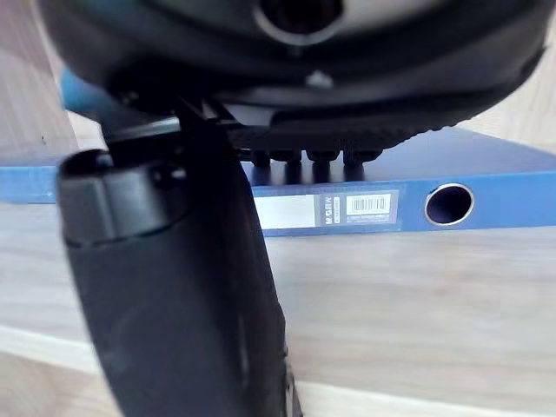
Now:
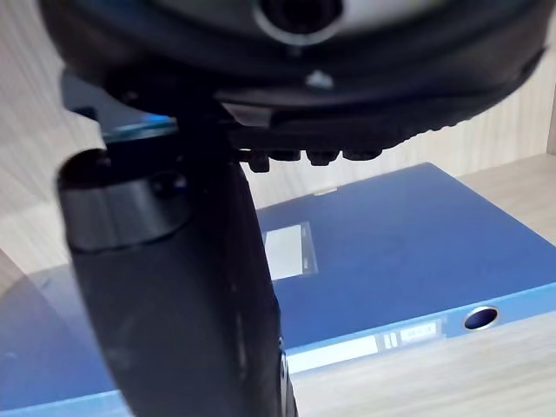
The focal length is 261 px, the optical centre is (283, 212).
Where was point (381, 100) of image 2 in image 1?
on the gripper
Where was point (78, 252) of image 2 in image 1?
on the gripper
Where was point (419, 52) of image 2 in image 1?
on the gripper
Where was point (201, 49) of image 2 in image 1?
on the gripper
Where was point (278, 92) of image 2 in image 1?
on the gripper
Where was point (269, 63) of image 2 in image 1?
on the gripper
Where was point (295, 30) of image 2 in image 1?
on the gripper
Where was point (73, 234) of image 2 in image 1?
on the gripper
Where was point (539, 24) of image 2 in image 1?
on the gripper
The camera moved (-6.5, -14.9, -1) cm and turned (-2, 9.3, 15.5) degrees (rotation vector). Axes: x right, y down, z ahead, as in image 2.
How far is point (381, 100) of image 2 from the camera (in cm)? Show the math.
In image 1: it moves with the camera, so can't triangulate
Depth: about 5.0 cm
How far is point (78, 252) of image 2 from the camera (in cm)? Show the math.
In image 1: it moves with the camera, so can't triangulate
Depth: about 5.1 cm
